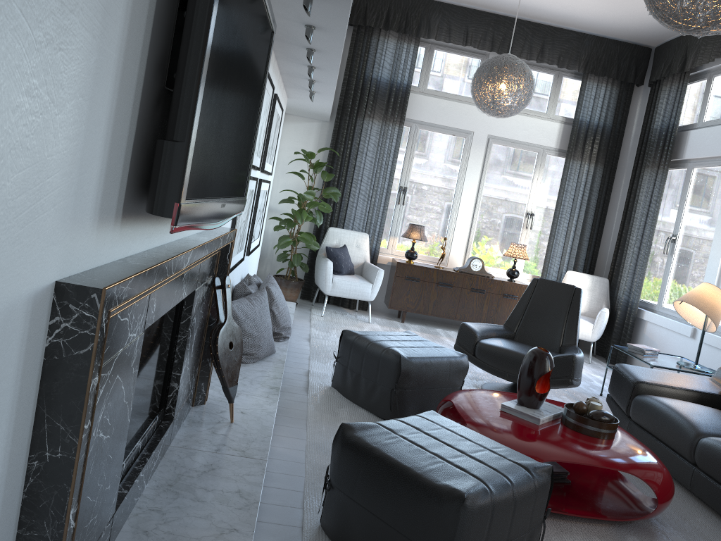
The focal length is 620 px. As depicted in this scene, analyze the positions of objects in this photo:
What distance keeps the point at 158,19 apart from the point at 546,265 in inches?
235

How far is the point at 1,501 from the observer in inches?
37.3

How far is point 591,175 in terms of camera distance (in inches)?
262

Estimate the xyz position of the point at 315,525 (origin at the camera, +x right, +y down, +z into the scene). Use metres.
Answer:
(-0.15, 0.97, 2.15)

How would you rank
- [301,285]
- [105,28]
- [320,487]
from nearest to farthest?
1. [105,28]
2. [320,487]
3. [301,285]

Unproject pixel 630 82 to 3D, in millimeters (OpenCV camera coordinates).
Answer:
(2878, -1733, 6649)

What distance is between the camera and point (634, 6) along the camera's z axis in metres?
5.62

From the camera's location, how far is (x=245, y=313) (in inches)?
134

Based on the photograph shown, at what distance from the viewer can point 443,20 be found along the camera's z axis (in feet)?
20.9

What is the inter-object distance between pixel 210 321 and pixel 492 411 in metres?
1.33

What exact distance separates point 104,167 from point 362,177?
541 cm

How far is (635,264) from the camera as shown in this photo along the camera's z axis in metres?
6.16

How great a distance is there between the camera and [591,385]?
16.7 ft

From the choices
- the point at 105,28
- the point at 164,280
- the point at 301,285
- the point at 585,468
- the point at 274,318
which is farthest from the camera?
the point at 301,285

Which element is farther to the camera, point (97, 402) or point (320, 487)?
point (320, 487)

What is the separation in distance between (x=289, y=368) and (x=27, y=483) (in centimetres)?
299

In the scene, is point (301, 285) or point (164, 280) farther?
point (301, 285)

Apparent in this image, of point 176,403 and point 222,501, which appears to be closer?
point 222,501

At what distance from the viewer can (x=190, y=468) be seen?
82.3 inches

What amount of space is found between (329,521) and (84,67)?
1681mm

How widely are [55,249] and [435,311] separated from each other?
5.51 meters

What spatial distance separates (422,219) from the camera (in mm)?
6738

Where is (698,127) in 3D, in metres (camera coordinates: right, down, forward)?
(3.14, -1.10, 5.79)
